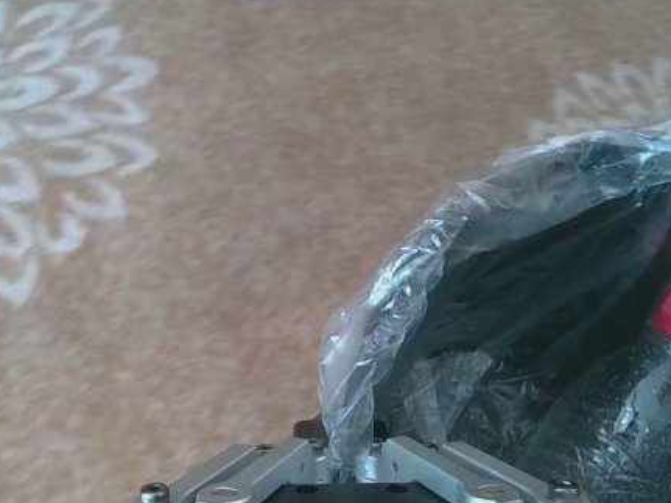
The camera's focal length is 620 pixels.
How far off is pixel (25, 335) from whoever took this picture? Roughly 439 millimetres.
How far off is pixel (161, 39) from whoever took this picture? Roughly 592 millimetres.
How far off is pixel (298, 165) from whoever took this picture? Roughly 545 millimetres.
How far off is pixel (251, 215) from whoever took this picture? Roughly 515 millimetres.
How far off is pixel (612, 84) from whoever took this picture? Roughly 647 millimetres.
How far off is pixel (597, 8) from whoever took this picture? Roughly 699 millimetres.
